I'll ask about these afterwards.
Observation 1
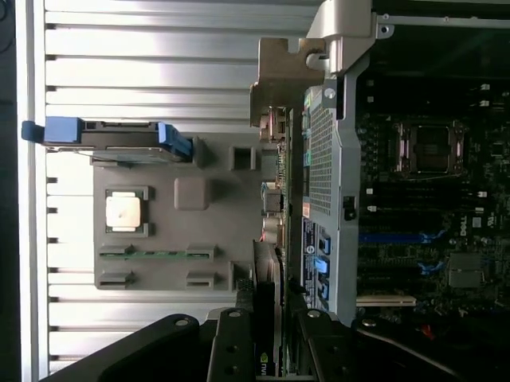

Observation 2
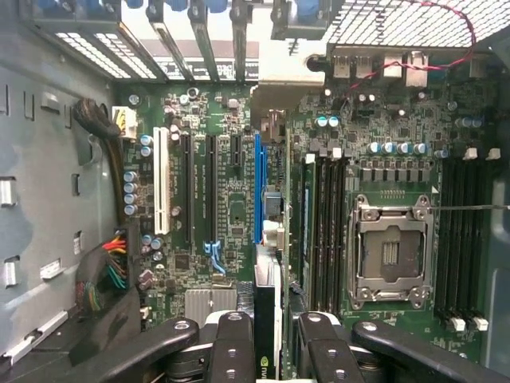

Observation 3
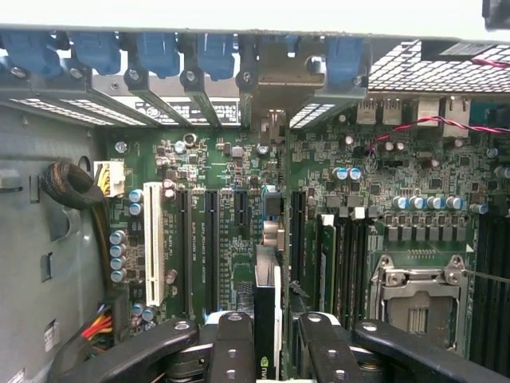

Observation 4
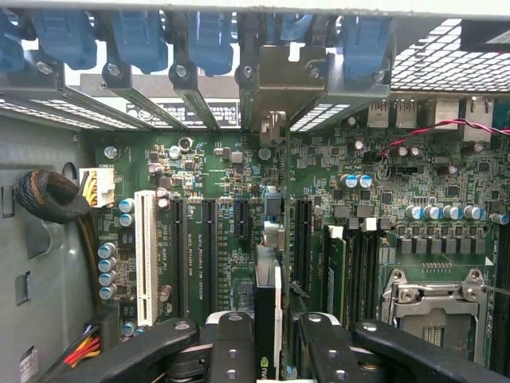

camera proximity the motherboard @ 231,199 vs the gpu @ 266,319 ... The gpu
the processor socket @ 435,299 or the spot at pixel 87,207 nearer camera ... The spot at pixel 87,207
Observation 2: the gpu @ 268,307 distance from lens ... 123 mm
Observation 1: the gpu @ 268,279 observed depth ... 139 mm
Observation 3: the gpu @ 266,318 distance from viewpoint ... 124 mm
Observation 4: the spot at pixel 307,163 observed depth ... 208 mm
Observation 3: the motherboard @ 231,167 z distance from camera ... 225 mm
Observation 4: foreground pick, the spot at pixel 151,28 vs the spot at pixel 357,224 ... The spot at pixel 151,28
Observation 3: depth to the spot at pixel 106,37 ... 99 mm
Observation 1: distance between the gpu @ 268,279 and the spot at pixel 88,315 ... 379 mm
